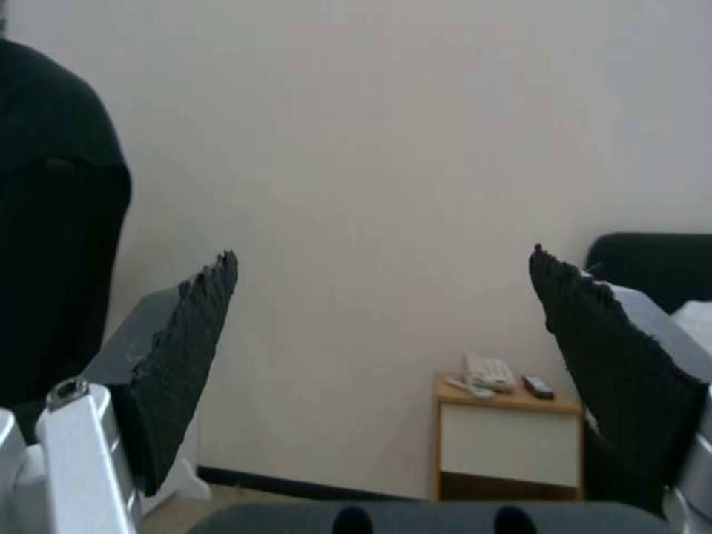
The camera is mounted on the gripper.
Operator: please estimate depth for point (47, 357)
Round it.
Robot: Around 37 in
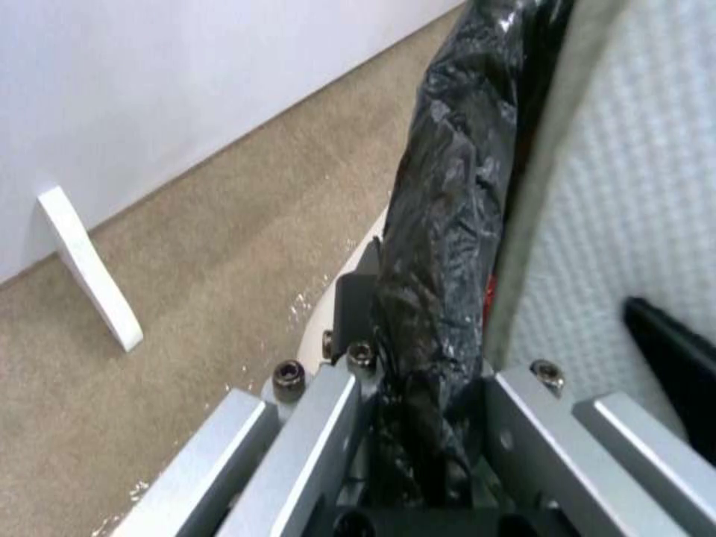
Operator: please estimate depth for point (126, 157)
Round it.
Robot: Around 19 in
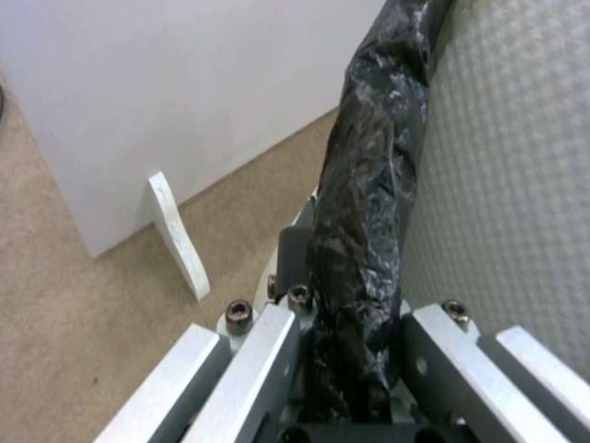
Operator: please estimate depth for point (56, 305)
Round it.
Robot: Around 18 in
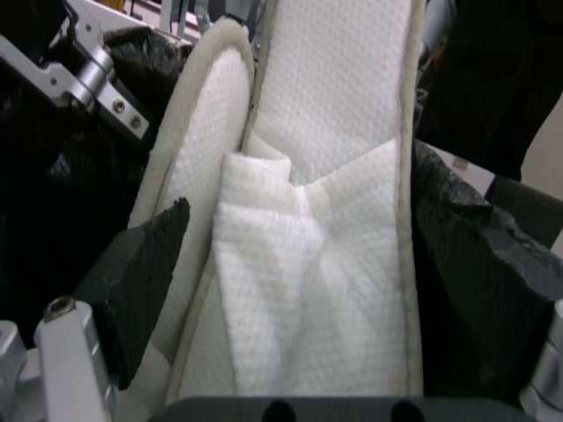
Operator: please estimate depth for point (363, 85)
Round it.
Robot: Around 5 in
